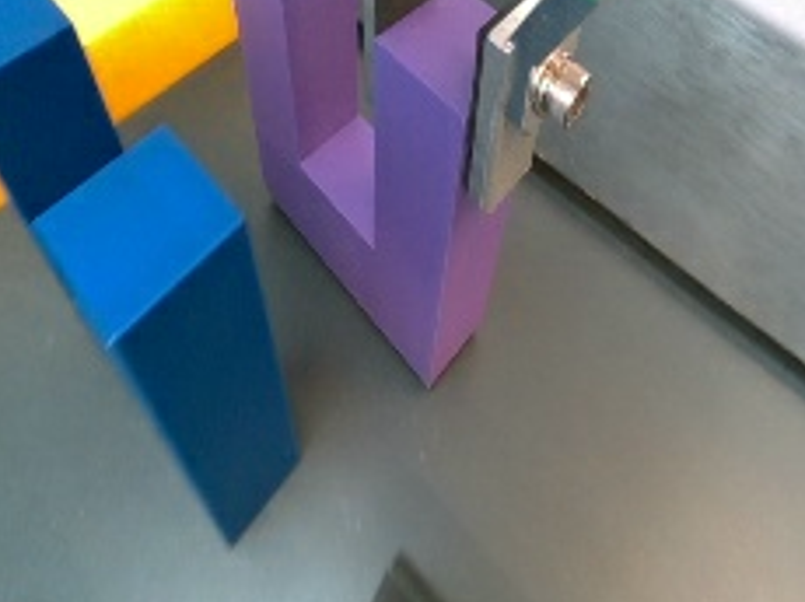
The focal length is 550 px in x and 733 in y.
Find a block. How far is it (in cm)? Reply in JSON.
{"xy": [155, 257], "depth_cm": 10.5}
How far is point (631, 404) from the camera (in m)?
0.206
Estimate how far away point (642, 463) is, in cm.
19.6
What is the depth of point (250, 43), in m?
0.214
